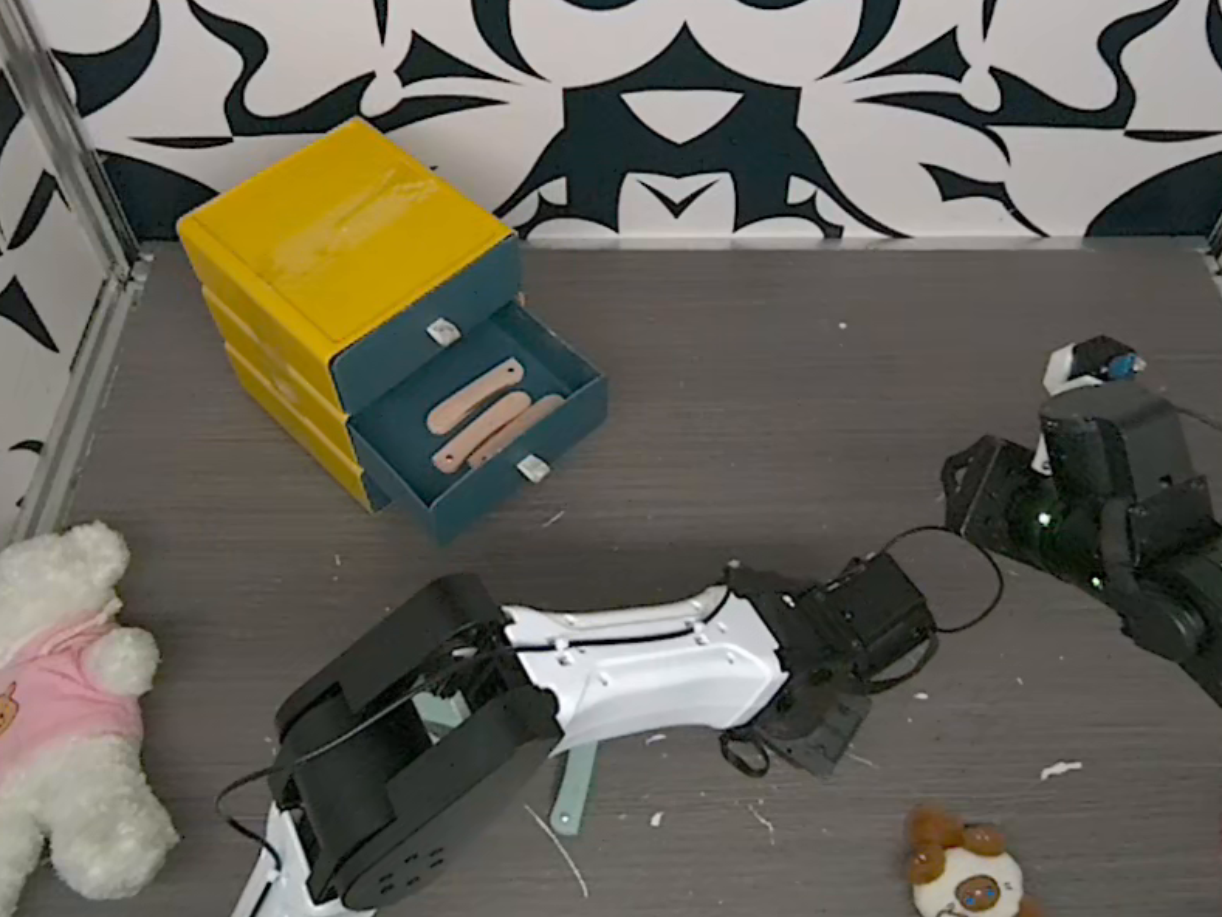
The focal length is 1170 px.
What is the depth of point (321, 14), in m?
1.057
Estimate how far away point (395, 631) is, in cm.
53.0
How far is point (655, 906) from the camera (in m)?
0.835
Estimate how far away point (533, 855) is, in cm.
85.1
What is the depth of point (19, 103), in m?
1.086
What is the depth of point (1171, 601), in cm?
55.6
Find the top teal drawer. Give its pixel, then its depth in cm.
(474, 301), 90.7 cm
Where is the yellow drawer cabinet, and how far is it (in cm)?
(324, 245), 93.3 cm
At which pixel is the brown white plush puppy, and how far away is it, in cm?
(968, 879), 80.2 cm
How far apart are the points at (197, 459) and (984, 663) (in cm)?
70.0
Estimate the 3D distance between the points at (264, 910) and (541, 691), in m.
0.191
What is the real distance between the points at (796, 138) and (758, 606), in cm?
63.7
